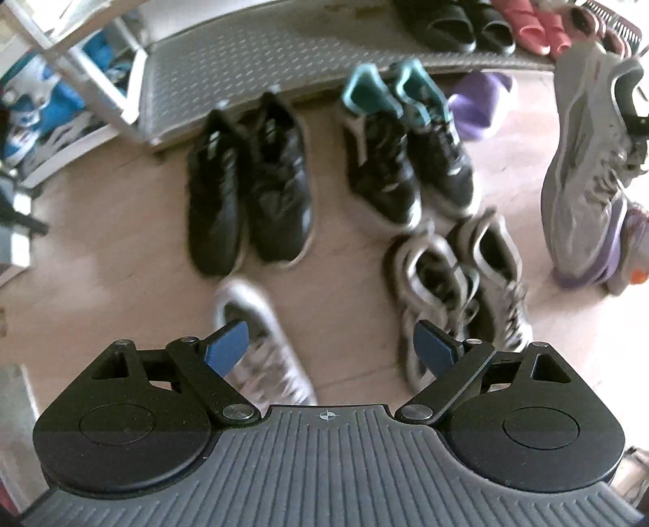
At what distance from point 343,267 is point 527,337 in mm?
285

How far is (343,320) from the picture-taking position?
0.416m

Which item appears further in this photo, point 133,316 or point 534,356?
point 133,316

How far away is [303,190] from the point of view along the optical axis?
393mm

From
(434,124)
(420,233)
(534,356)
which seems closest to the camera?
(534,356)

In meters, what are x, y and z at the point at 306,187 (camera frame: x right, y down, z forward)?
(-0.033, -0.094, 0.397)

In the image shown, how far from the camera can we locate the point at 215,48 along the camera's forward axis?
17.63 inches

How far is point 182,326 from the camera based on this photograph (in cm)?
41.7

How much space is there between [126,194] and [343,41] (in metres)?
0.484

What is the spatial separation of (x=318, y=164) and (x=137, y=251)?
336 mm

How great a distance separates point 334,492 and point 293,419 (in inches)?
0.89

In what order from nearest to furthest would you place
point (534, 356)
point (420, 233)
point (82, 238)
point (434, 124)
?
1. point (534, 356)
2. point (420, 233)
3. point (434, 124)
4. point (82, 238)

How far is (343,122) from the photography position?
1.326ft

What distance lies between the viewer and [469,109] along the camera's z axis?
43.2 centimetres

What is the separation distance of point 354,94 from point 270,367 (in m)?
0.387

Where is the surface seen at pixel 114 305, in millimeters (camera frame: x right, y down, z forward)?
(-375, 83, 423)

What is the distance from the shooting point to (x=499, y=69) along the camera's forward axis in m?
0.454

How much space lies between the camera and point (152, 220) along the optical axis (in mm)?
447

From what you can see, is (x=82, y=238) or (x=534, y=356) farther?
(x=82, y=238)

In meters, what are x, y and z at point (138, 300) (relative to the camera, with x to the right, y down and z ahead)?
(-0.319, 0.070, 0.425)

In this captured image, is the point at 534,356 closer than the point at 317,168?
Yes

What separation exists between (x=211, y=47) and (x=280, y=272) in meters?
0.459

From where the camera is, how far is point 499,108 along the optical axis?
1.382 ft
